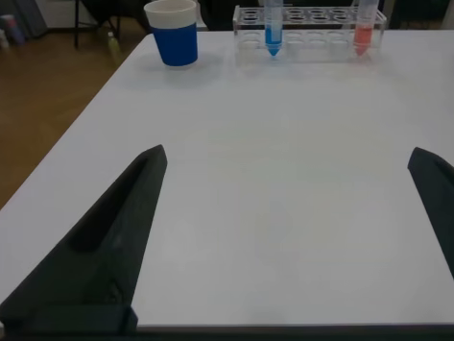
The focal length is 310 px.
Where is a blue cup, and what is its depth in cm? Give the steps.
Position in the image: (171, 12)
Endpoints: (152, 33), (195, 32)
Apparent size = √((195 - 152)² + (33 - 32)²) = 43 px
Actual size ≈ 6.4 cm
Distance from the camera = focal length × actual size / apparent size = 310 × 6.4 / 43 = 46.1 cm
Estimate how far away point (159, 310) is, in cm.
22.1
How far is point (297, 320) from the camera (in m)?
0.216
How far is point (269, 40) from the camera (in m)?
0.499
